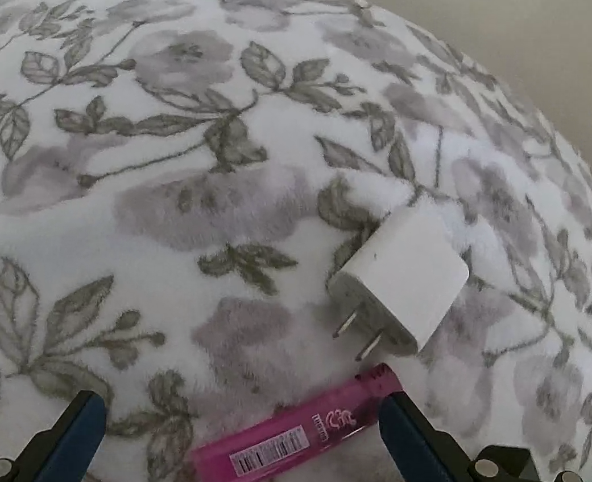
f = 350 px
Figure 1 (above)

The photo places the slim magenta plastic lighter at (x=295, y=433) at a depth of 10.4 centimeters.
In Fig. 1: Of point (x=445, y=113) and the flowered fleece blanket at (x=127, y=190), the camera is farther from point (x=445, y=113).
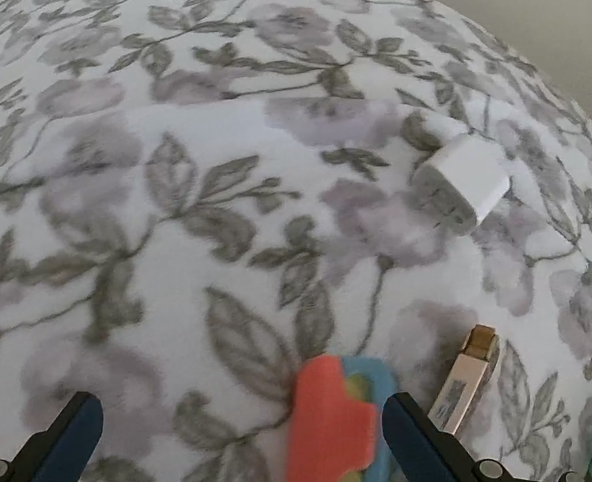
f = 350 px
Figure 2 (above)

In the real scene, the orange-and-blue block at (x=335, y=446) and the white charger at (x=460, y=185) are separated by 13.4 centimeters, point to point.
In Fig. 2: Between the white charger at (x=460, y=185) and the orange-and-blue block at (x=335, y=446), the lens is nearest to the orange-and-blue block.
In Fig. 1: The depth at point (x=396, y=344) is 12.7 centimeters.
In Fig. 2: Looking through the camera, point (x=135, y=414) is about 12.2 centimeters away.
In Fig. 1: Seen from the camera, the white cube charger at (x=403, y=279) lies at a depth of 12.2 centimeters.
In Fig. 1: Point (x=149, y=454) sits 9.7 centimeters from the camera.
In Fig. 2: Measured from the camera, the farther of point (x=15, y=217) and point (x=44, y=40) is point (x=44, y=40).
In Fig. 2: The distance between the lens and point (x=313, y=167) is 18.2 centimeters.
